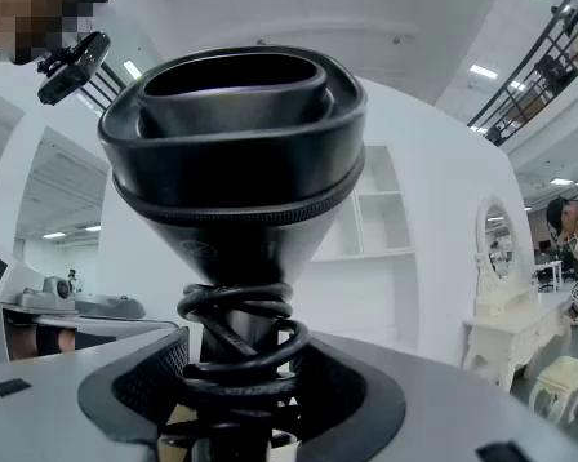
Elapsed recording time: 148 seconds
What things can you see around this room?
I can see a black funnel-shaped object with a coiled cord, white wall shelves, a white vanity with an oval mirror, a stool, ceiling lights and a person at the right edge.
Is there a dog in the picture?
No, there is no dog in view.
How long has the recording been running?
The recording has been running for 148 seconds.
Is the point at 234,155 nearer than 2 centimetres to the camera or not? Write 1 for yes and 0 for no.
0
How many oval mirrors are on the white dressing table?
One oval mirror
